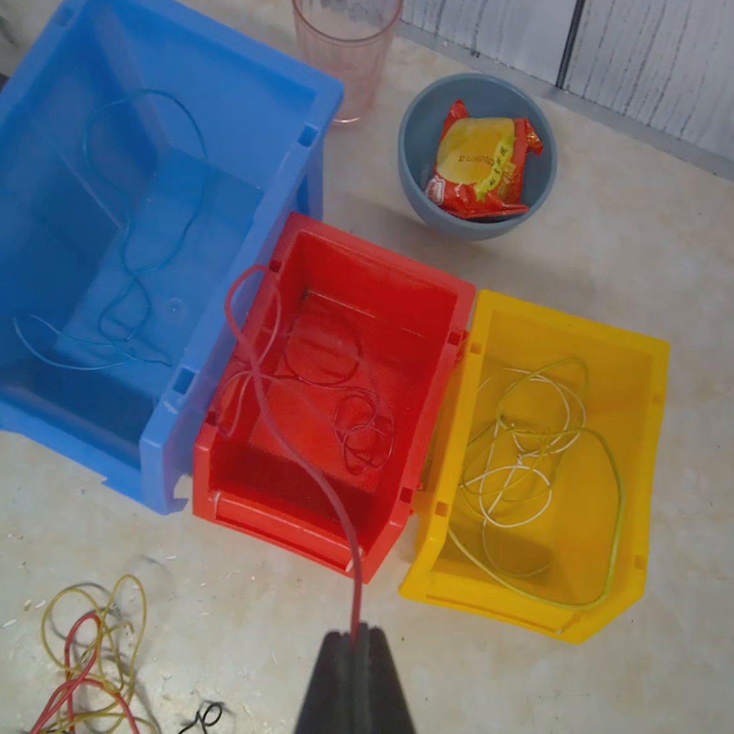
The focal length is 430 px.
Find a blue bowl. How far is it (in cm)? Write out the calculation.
Position in the image: (491, 97)
Endpoints: (473, 73), (482, 238)
Span in pixels = √((482 - 473)² + (238 - 73)²) = 165 px
Real span ≈ 12.2 cm
Depth = focal length × real span / span in pixels = 430 × 12.2 / 165 = 31.8 cm
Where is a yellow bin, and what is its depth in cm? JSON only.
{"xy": [517, 559], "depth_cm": 30.7}
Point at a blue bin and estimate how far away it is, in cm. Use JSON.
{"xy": [130, 174], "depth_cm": 29.8}
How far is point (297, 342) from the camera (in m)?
0.317
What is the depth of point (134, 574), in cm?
29.2
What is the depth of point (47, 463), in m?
0.298
